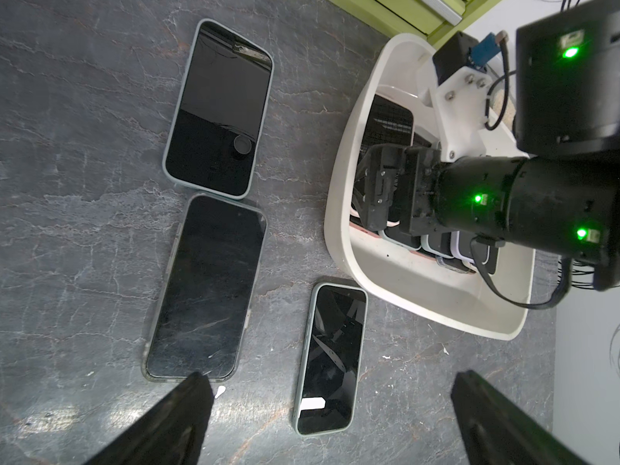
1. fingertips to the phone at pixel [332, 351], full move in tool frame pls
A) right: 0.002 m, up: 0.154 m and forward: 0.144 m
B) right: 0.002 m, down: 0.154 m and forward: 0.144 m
B
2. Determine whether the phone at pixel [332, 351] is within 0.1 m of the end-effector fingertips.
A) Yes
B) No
B
